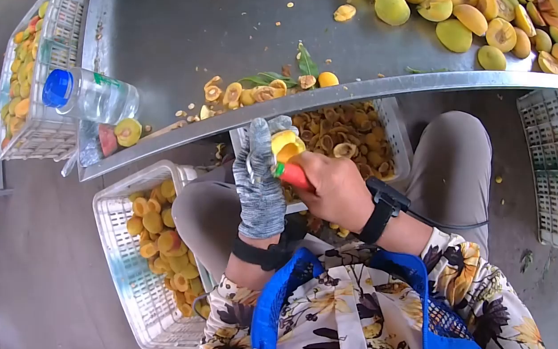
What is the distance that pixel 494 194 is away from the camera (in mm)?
681

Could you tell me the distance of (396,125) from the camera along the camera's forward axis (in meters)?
0.509

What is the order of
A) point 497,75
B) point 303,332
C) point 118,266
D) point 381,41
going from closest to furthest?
point 303,332
point 497,75
point 381,41
point 118,266

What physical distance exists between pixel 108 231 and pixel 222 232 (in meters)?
0.546

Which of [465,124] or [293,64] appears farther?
[293,64]

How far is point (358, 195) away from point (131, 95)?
0.492 meters

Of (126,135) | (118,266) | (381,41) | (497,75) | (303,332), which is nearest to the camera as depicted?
(303,332)

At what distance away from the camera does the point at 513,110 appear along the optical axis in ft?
2.180

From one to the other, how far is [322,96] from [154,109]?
1.091 ft

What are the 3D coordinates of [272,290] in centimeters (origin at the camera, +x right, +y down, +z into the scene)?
(-0.6, 11.8, 26.1)

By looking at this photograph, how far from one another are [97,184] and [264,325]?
1.137 metres

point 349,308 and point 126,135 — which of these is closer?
point 349,308

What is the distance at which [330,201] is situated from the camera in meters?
0.291

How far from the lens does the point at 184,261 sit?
0.724m

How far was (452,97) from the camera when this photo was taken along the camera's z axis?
0.716m

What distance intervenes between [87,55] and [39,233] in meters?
1.371

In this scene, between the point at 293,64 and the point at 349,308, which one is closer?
the point at 349,308

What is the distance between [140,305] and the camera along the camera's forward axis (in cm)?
72.0

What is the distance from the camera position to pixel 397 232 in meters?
0.282

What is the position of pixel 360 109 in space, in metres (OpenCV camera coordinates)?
(0.218, -0.179, 0.699)

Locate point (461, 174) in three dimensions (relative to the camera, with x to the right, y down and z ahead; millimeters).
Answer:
(259, -9, 326)

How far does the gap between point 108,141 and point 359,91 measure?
46.0 cm

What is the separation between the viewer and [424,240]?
0.277m
